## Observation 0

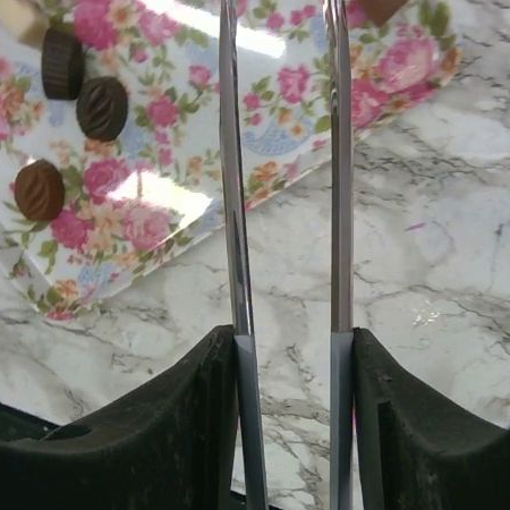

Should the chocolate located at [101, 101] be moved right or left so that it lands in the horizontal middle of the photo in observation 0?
right
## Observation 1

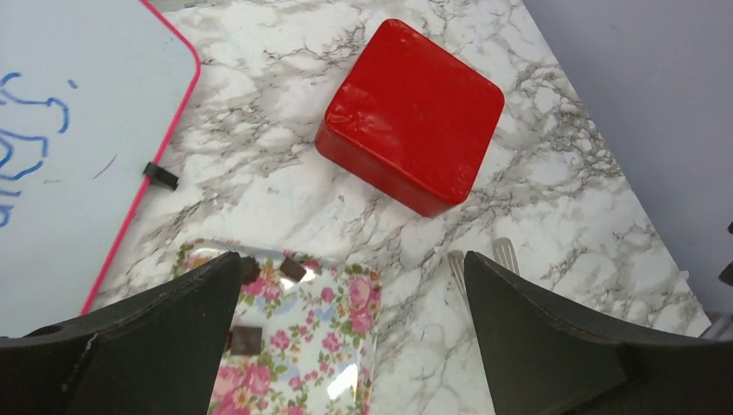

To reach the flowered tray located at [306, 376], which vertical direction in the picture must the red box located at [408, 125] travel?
down
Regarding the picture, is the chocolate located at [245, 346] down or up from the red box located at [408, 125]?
down
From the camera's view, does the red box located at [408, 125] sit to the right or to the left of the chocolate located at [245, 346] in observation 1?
right
